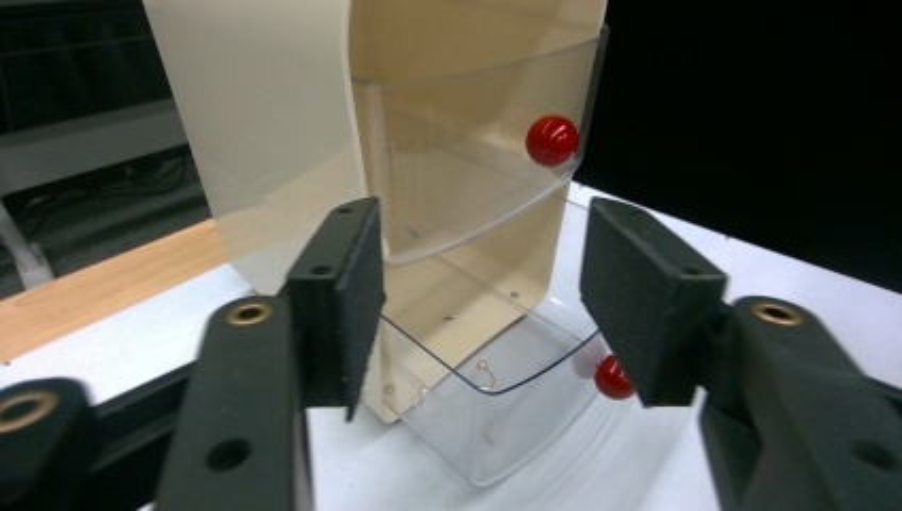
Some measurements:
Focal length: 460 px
Guess how far the glossy red knob at (x=552, y=137) is from the lens. Roughly is fine.
Roughly 15 centimeters from the viewpoint.

